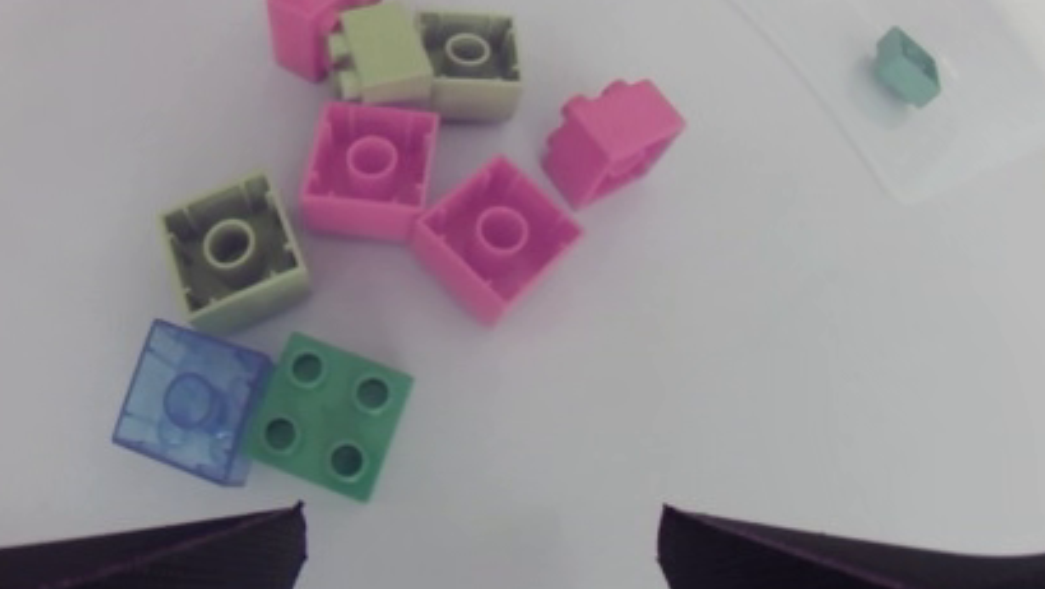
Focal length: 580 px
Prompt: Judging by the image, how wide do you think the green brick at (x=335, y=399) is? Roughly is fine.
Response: ~3 cm

